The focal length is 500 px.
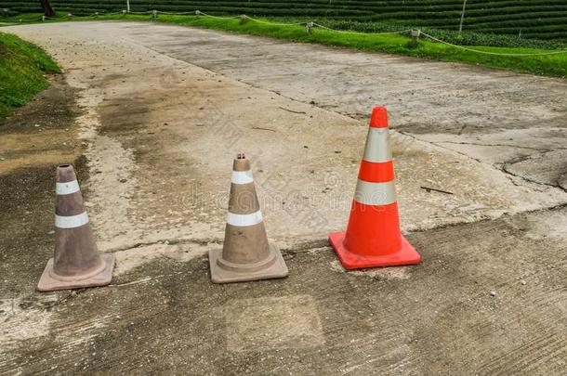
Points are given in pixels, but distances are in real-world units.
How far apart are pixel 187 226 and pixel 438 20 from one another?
43.4 m

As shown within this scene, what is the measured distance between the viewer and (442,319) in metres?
2.38

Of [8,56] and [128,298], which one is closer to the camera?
[128,298]

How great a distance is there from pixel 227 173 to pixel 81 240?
5.59ft

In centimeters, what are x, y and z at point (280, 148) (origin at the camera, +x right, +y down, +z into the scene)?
(-3, -39, 486)

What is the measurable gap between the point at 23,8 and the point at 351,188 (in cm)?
4820

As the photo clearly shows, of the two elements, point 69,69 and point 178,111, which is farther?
point 69,69

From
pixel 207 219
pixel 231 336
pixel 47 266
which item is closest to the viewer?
pixel 231 336

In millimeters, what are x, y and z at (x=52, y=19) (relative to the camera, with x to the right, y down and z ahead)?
(-16575, -12073, 35531)

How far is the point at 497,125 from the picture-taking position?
567cm

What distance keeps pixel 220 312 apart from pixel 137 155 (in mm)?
2605

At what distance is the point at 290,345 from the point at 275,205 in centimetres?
154

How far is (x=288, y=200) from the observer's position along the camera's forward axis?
369 cm

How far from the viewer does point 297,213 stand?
3.49 meters

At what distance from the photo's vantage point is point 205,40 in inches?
618

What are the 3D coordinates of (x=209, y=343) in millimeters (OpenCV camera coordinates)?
(-331, 696, 2219)

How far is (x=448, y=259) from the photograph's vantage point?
2900 mm

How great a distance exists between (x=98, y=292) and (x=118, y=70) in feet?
26.1

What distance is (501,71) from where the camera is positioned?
947 cm

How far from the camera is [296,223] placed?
3352 mm

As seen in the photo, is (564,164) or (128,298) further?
(564,164)

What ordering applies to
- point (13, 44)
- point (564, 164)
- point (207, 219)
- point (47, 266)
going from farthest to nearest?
point (13, 44), point (564, 164), point (207, 219), point (47, 266)

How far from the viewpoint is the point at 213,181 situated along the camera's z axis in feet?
13.2
